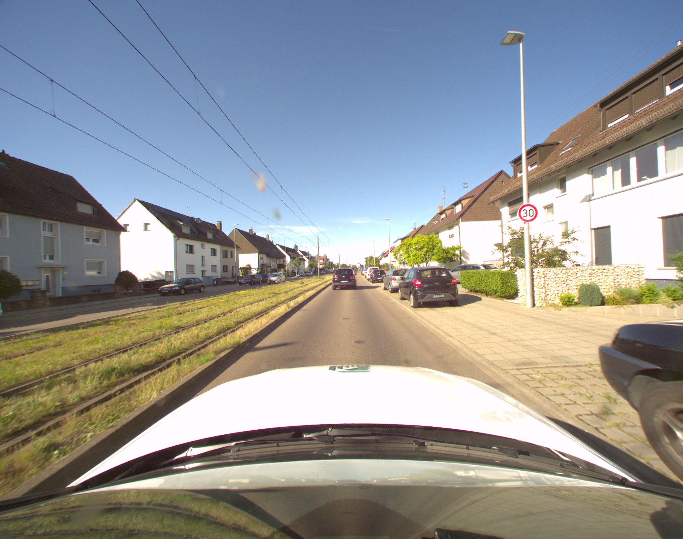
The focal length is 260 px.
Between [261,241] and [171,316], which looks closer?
[171,316]

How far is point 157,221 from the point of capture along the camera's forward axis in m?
33.1

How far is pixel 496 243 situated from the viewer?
26741 millimetres

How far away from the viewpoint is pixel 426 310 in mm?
8875

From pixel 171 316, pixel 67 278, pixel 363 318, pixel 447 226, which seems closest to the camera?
pixel 363 318

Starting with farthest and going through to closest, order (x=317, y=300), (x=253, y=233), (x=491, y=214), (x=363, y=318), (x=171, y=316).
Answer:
(x=253, y=233), (x=491, y=214), (x=317, y=300), (x=171, y=316), (x=363, y=318)

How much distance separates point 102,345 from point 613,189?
18.8 m

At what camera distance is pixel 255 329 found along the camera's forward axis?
625 centimetres

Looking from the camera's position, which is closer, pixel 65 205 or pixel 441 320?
pixel 441 320

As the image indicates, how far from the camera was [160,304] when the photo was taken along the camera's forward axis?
549 inches

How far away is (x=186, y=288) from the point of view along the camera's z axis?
20829 mm

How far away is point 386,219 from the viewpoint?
3805cm

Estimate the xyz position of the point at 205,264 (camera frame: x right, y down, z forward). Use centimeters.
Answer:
(-2212, -60, 4030)

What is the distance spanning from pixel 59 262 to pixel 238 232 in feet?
143

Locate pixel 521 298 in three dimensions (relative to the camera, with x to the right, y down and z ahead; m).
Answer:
(6.10, 1.03, 8.88)

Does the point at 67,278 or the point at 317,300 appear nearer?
the point at 317,300

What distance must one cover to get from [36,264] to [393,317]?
86.5 feet

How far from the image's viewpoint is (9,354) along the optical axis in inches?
198

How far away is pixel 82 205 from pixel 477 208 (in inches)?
1481

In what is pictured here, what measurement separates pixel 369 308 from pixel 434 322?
324cm

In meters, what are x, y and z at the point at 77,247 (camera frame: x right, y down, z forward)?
(-22.59, -1.67, 21.49)

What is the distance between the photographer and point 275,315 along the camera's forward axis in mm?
8201

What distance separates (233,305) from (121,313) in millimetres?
4861
